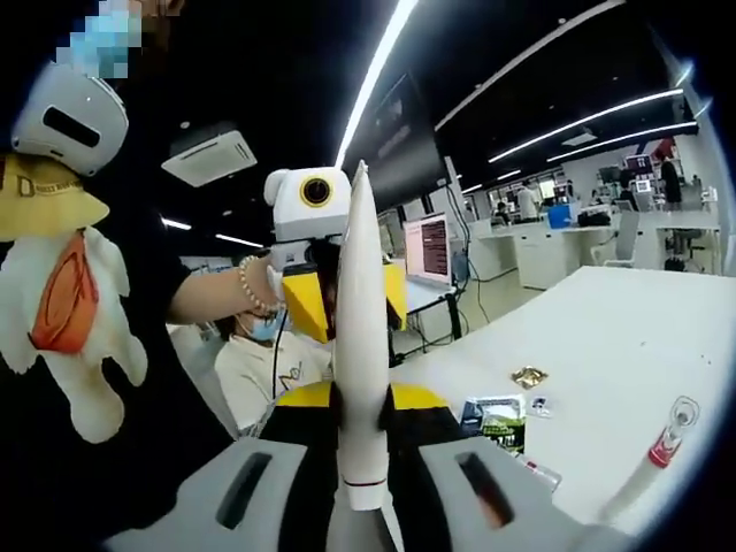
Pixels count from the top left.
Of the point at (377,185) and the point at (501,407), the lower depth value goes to the point at (501,407).
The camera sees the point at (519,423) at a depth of 0.28 meters.
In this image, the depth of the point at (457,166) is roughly 5.15 meters.
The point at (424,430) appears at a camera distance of 0.07 meters.
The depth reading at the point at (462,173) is 5.15 meters.
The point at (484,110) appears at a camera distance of 2.92 meters.
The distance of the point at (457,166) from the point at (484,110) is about 2.24 meters.
